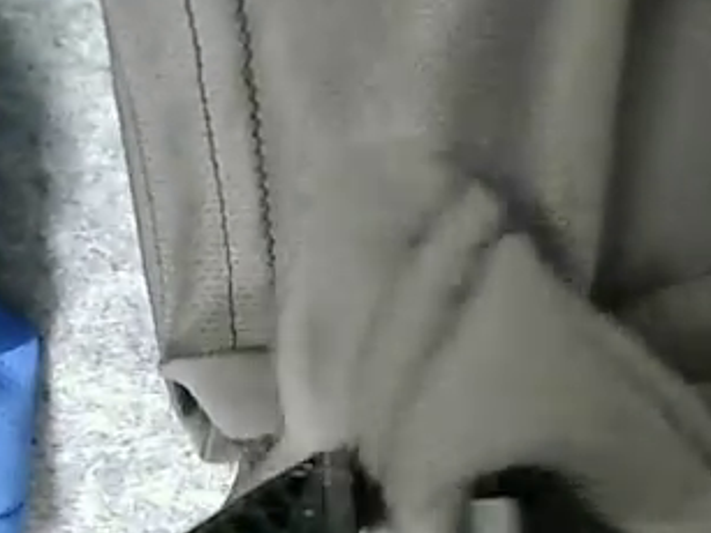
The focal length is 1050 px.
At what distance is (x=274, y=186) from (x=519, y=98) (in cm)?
3.6

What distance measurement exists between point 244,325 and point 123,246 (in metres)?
0.024

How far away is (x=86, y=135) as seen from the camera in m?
0.157

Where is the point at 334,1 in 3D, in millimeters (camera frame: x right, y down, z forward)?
(-3, -35, 140)

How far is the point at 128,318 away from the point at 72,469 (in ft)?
0.105

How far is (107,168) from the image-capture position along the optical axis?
0.523 ft

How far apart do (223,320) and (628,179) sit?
0.207ft

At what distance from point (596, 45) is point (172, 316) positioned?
0.071 meters

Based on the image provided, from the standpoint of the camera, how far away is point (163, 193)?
5.93 inches

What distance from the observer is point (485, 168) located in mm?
140

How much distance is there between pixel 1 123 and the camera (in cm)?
15.7

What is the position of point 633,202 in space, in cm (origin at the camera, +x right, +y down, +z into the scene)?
(4.1, -0.9, 15.6)

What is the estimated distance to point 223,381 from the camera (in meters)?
0.157

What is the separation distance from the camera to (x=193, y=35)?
144 millimetres

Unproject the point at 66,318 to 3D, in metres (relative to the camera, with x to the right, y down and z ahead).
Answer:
(-0.046, 0.008, 0.170)

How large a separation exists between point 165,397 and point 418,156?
2.58 inches

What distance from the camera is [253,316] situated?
0.510 feet

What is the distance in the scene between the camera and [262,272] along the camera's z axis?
154 mm
